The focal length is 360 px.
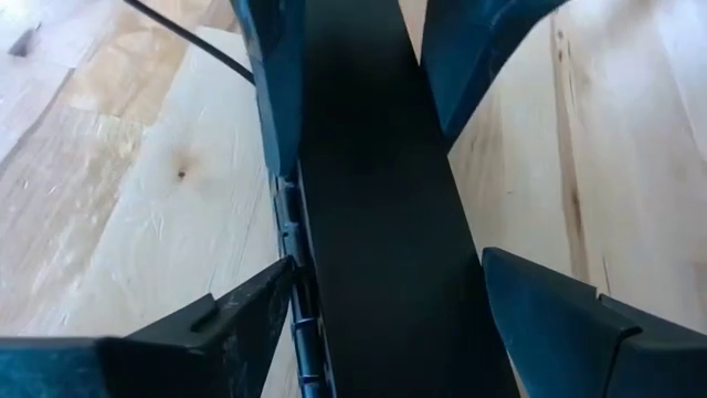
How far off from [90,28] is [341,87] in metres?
0.137

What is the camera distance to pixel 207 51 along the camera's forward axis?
0.173 meters

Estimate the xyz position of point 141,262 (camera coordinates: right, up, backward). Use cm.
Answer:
(-7.9, -2.2, -13.2)

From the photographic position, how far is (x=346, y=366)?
87 mm

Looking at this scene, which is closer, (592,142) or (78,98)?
(78,98)

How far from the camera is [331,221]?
98mm

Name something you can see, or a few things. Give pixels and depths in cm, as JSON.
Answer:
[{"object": "duct", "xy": [376, 222], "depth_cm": 10.0}]

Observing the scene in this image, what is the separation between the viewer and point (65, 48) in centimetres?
15.9

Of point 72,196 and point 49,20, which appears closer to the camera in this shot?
point 72,196

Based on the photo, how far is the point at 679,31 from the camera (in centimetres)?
25.8

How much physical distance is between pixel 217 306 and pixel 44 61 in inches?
6.37

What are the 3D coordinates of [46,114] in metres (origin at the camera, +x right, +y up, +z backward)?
(-0.127, 0.036, -0.146)

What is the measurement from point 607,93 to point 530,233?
0.390 ft

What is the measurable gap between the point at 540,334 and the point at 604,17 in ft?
0.876

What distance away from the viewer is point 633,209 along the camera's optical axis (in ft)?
0.614

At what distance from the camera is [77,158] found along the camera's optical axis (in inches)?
5.58

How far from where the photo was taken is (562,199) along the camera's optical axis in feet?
0.592

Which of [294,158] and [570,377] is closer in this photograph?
[570,377]
